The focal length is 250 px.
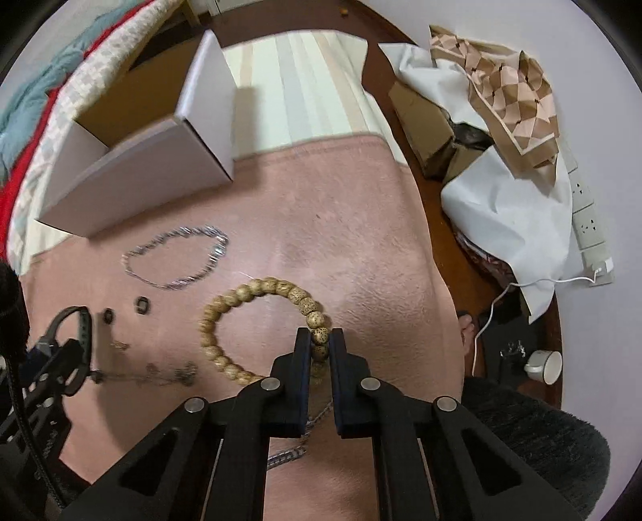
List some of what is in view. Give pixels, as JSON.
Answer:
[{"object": "patterned scarf", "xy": [509, 92]}, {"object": "power strip", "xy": [589, 225]}, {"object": "cup", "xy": [545, 364]}, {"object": "wooden bead bracelet", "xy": [240, 294]}]

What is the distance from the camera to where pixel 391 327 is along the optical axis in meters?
0.134

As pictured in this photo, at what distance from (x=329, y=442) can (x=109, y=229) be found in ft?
0.806

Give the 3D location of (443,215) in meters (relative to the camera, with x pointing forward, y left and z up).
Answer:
(0.588, -0.331, 0.151)

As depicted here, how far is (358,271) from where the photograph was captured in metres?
0.141

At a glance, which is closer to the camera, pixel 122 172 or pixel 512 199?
pixel 122 172

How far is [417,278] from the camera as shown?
138mm

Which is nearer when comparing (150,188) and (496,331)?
(150,188)

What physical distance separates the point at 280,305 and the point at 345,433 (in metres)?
0.089

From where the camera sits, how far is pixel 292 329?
0.451 ft

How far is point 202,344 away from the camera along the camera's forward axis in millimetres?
138

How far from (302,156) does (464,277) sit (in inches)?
22.15

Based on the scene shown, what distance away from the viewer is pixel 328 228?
0.146 m

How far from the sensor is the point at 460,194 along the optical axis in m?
0.477

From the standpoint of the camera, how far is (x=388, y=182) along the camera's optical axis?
14.9 centimetres

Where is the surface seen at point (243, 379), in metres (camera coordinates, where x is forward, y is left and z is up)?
(0.131, 0.045, -0.064)

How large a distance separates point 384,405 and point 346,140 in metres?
0.161

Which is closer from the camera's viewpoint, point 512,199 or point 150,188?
point 150,188
